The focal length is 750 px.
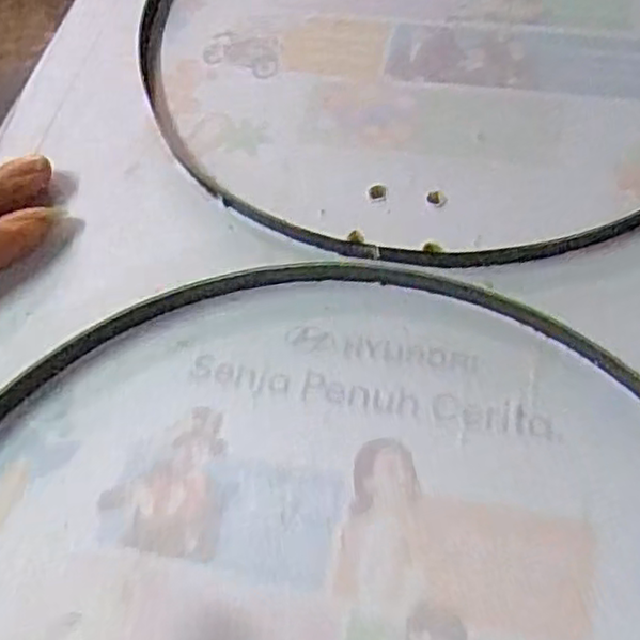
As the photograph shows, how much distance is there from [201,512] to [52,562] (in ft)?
0.11

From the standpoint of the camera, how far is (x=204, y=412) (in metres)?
0.19

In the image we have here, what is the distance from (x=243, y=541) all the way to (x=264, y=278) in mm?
67

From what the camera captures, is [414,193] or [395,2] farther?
[395,2]

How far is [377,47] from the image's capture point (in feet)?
0.78

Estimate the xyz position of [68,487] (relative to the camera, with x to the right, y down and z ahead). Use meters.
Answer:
(-0.059, 0.039, 0.182)

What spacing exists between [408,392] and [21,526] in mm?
95

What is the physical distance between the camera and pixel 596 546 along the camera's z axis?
161mm

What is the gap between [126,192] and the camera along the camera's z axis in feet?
0.73

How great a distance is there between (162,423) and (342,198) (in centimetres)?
7.9

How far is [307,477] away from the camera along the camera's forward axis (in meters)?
0.17

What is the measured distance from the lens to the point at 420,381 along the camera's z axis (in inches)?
7.19

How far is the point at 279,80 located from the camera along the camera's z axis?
236 mm

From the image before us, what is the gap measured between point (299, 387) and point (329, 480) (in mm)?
25

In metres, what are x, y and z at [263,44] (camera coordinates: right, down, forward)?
(-0.019, -0.091, 0.244)

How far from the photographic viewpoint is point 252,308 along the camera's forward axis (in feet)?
0.65

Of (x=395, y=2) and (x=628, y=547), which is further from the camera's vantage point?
(x=395, y=2)

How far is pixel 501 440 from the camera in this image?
0.571 feet

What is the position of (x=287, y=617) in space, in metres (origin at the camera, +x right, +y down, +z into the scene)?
(-0.007, 0.062, 0.162)

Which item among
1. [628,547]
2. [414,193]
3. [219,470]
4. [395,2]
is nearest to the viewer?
[628,547]

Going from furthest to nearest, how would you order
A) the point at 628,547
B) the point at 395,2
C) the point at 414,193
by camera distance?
the point at 395,2 > the point at 414,193 > the point at 628,547

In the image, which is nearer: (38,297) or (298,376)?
(298,376)

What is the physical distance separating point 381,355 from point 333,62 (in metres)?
0.10
